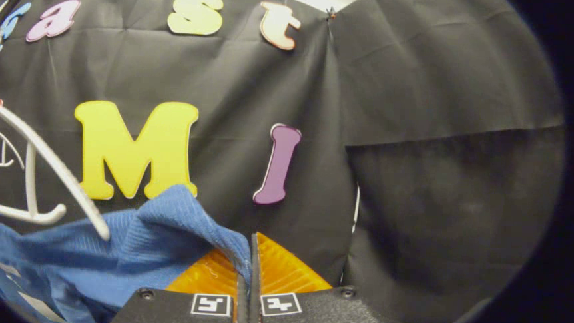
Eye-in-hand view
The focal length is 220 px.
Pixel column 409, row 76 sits 22.2in from the camera.
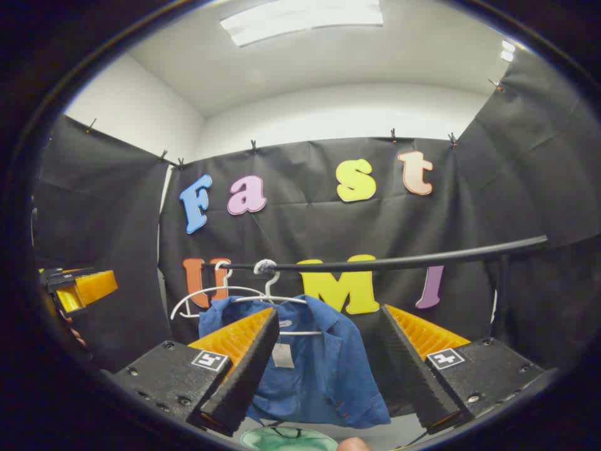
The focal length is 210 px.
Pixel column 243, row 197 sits 39.7in from the camera.
